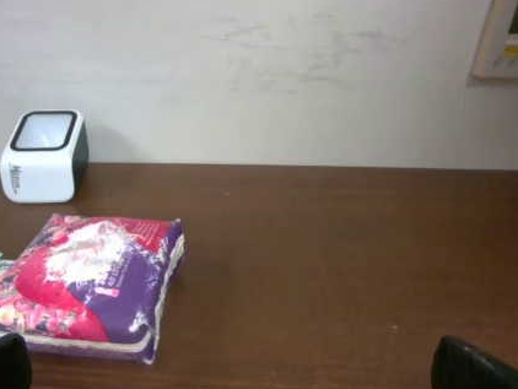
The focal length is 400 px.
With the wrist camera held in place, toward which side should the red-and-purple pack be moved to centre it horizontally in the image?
right

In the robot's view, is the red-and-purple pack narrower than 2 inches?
no

